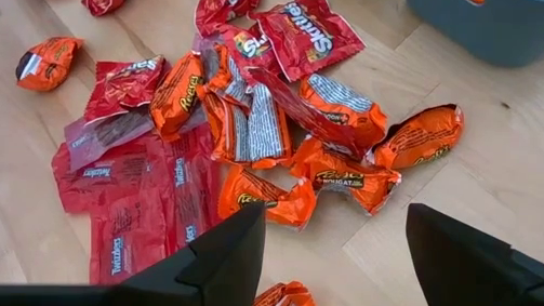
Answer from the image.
### Printing this photo line by line beginning at the top, would the orange candy at 246,188 start printing later than the red candy packet at 314,38?
Yes.

### With scissors working up from the picture's bottom, which of the red candy packet at 314,38 or the orange candy at 246,188 do they reach first?
The orange candy.

